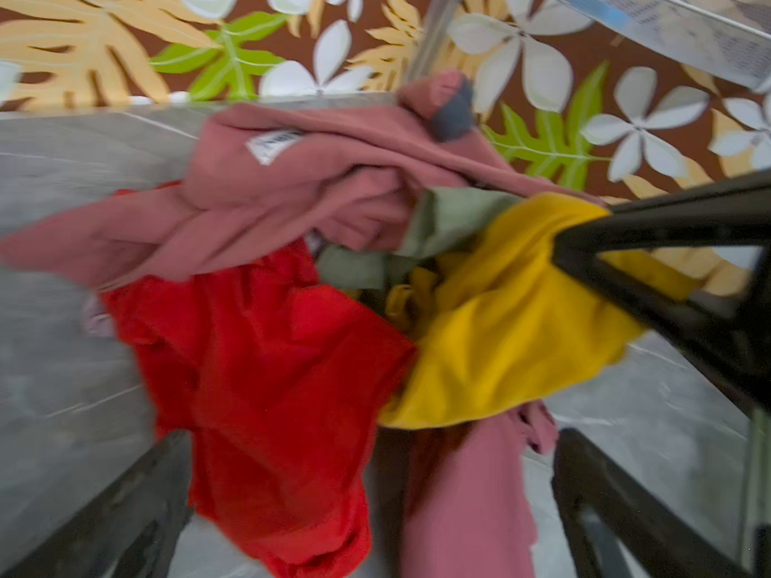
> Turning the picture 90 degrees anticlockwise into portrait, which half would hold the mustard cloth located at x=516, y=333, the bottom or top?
top
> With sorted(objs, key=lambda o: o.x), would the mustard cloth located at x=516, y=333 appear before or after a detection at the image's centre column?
after
